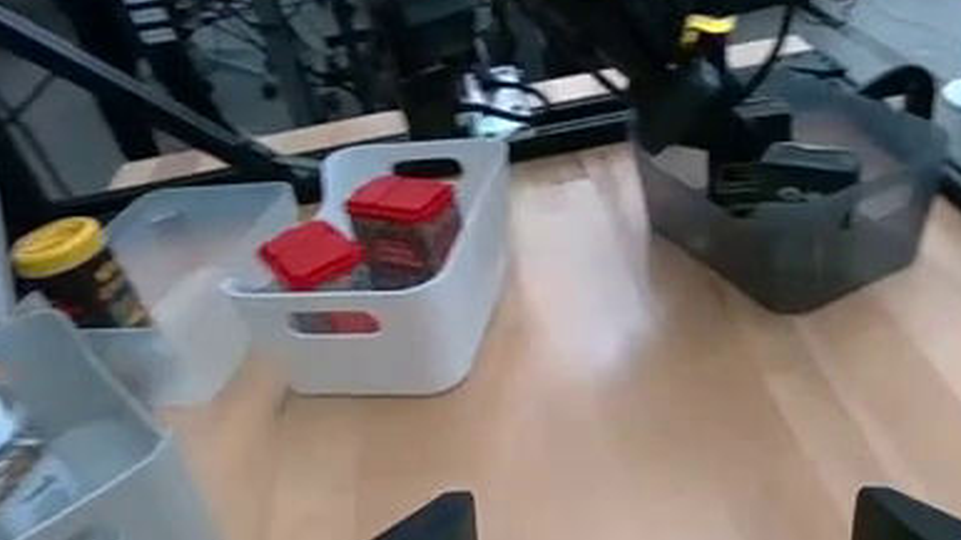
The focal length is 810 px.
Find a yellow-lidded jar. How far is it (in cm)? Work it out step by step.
Location: (68, 265)
Endpoints: (45, 224), (101, 327)
Span in the image = sqrt((101 - 45)^2 + (327 - 224)^2) = 117 px
True span: about 7.0 cm
Depth = focal length * true span / span in the image = 810 * 7.0 / 117 = 48.5 cm
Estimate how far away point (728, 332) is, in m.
0.51
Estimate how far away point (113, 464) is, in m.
0.48
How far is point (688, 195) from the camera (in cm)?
54.3
